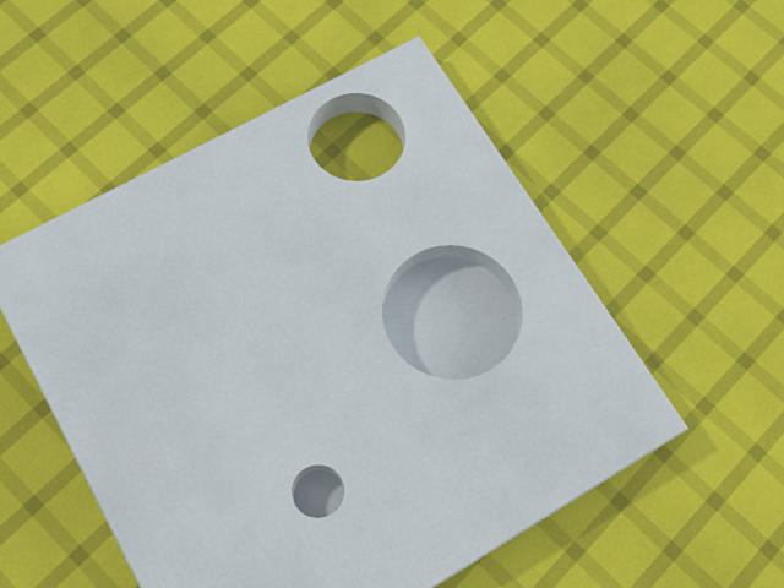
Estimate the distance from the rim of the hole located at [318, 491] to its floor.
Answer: 0.010 metres.
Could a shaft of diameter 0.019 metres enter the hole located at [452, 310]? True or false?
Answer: True.
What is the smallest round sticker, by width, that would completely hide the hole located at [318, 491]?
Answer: 0.014 metres.
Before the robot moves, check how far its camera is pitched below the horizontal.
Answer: 71 deg.
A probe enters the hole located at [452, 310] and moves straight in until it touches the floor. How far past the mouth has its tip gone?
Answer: 0.010 metres.
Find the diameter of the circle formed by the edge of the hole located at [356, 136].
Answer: 0.029 metres.
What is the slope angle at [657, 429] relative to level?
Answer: 0 deg.
